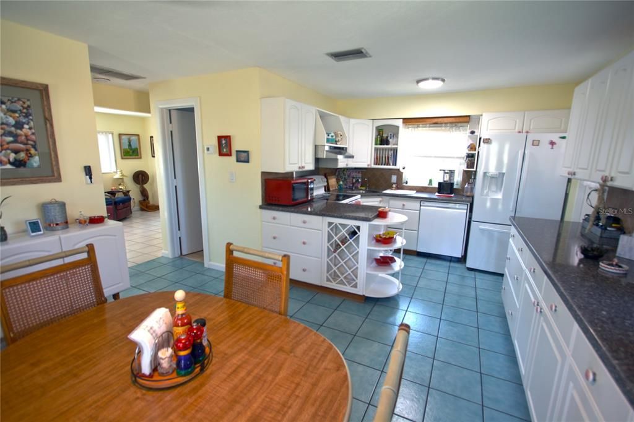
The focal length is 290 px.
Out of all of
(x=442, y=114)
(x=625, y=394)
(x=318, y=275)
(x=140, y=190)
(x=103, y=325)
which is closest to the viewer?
(x=625, y=394)

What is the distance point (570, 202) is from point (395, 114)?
8.23 ft

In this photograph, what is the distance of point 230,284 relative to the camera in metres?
1.62

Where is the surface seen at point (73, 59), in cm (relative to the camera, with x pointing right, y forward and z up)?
(-205, 243, 128)

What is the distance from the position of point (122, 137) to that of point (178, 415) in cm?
776

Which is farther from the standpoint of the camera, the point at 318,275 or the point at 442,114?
the point at 442,114

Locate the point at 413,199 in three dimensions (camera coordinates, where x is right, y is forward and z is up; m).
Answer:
(1.41, 4.21, 0.17)

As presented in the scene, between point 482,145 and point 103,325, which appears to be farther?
point 482,145

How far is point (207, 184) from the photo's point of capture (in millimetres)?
3609

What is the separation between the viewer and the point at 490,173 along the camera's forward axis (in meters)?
3.54

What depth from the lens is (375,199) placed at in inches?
172

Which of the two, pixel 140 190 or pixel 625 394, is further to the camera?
pixel 140 190

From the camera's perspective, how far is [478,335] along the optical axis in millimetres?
2463

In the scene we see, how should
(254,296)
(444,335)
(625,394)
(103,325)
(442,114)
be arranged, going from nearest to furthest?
(625,394) < (103,325) < (254,296) < (444,335) < (442,114)

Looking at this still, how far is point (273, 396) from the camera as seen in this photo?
3.01 feet

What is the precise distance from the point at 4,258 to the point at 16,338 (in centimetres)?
114

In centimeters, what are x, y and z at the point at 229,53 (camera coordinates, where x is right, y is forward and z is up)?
(-81, 267, 146)

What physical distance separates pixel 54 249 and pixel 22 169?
0.65m

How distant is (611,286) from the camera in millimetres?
1415

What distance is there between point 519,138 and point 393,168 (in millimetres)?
1797

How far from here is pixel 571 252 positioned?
1.89 meters

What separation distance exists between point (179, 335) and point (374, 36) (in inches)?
92.4

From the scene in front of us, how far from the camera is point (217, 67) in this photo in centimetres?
308
